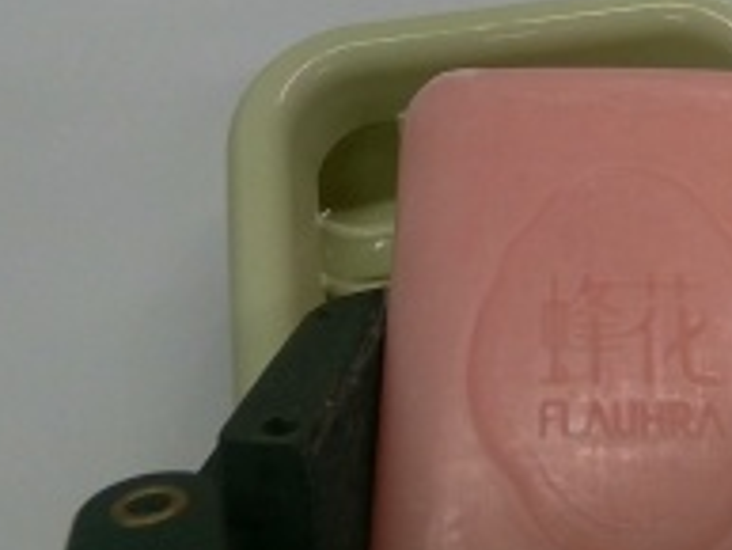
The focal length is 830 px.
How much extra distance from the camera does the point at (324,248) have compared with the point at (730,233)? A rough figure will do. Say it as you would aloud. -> Two inches.
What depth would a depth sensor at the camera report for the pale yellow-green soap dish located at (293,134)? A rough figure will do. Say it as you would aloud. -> Five inches.
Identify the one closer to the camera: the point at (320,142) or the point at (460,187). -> The point at (460,187).
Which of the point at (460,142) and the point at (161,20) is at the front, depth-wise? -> The point at (460,142).
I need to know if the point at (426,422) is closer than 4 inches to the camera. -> Yes.
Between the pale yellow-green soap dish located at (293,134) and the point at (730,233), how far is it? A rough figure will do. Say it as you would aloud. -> Three inches.
